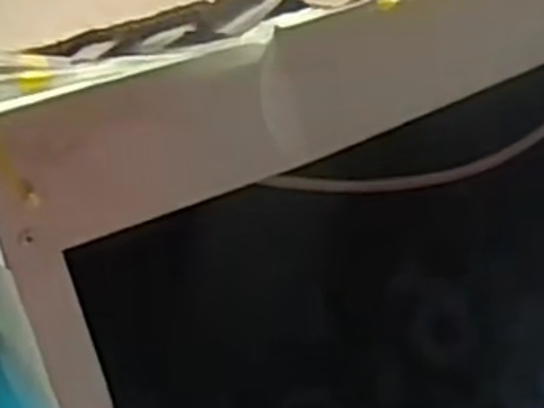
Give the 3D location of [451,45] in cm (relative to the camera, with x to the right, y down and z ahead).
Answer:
(8.1, -7.2, 43.4)

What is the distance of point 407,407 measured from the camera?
1.760 ft

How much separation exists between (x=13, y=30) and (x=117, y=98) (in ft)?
0.172

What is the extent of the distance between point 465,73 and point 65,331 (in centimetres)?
20.7

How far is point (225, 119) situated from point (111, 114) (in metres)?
0.046

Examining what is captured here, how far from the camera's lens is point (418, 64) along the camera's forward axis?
1.408ft

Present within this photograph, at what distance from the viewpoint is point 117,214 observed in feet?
1.294

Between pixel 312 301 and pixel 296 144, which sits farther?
pixel 312 301

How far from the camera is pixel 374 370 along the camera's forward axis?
54.3cm

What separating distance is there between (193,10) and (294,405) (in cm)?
22.9

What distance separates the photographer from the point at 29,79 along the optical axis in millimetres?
370

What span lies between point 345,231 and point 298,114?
0.174 metres

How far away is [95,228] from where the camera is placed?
0.393 m

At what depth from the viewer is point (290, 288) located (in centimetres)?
56.1

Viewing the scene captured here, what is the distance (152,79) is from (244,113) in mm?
41

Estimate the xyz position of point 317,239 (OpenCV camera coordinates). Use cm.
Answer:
(2.7, 2.1, 56.9)

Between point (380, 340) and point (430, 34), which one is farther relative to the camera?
point (380, 340)

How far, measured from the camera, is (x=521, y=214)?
57.5 centimetres

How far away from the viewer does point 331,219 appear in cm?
57.4

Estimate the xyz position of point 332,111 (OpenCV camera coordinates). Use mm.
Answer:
(26, -40, 416)
